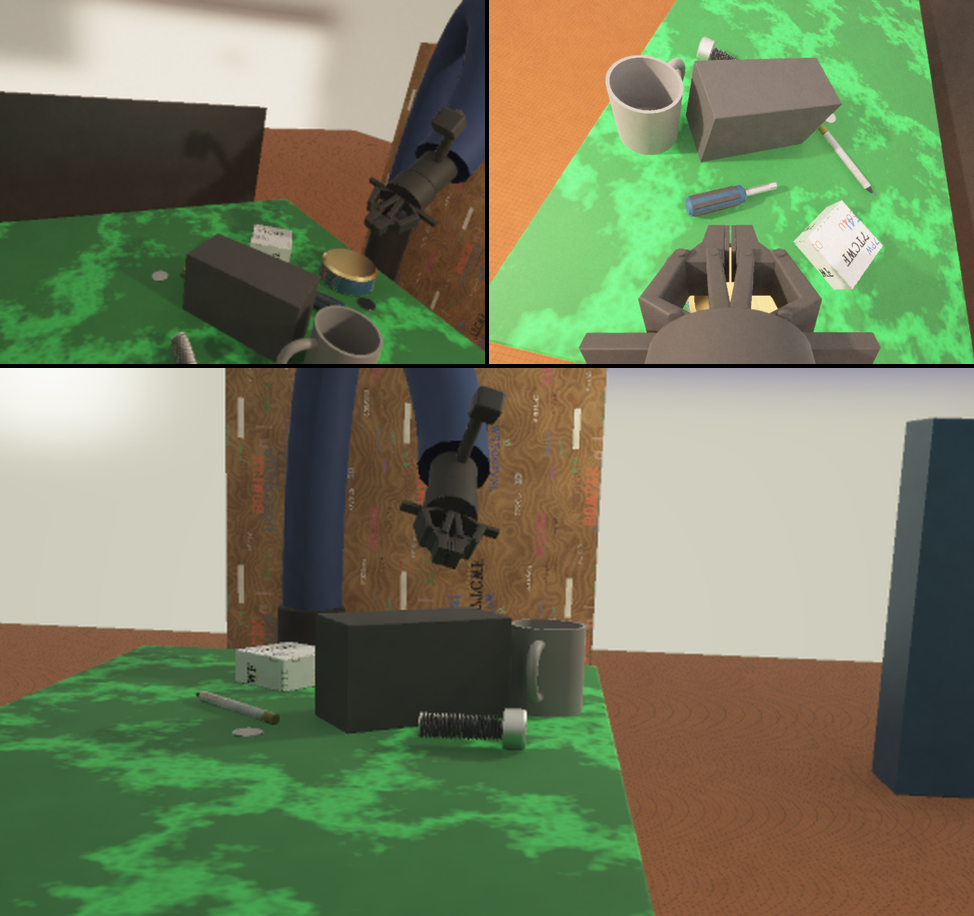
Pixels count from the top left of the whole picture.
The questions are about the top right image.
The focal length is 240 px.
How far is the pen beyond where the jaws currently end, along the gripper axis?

About 8.2 inches.

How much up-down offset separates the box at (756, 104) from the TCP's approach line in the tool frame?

2.1 inches up.

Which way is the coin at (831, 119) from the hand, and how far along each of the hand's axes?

6.1 inches to the right, 0.3 inches up and 10.5 inches forward.

